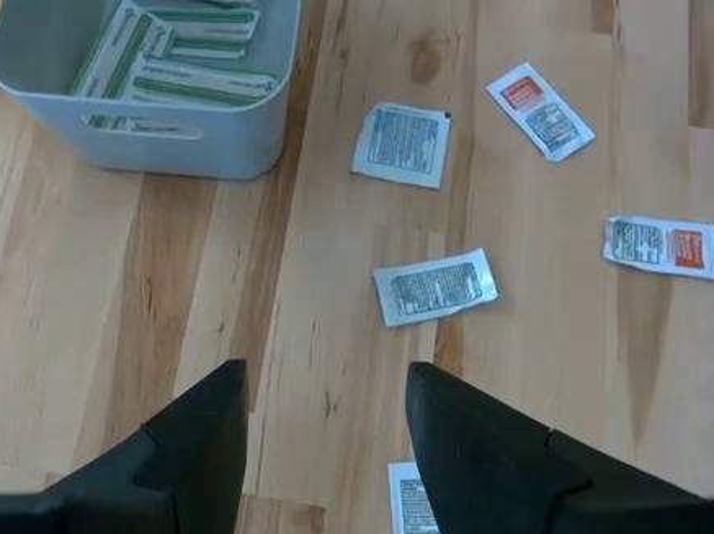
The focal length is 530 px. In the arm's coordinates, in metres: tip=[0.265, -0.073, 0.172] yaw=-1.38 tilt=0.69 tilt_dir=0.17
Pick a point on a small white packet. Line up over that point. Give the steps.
Small white packet: at (523, 95)
Going straight down, the gripper lands at: (304, 444)
Gap right in the picture ≈ 0.132 m
Gap up in the picture ≈ 0.197 m
Picture right, in the arm's axes = (cos(yaw), sin(yaw)) = (cos(-1.38), sin(-1.38)) = (0.190, -0.982)
Picture up, in the arm's axes = (-sin(yaw), cos(yaw)) = (0.982, 0.190)
Move = gap right · picture right + gap up · picture up = 0.132 · (0.190, -0.982) + 0.197 · (0.982, 0.190) = (0.219, -0.092) m
New position = tip + move = (0.265, -0.073) + (0.219, -0.092) = (0.484, -0.165) m
Length of the move = √(0.219² + (-0.092)²) = 0.238 m
Lined up to begin with (within 0.02 m)? 0.238 ≥ 0.02, so no
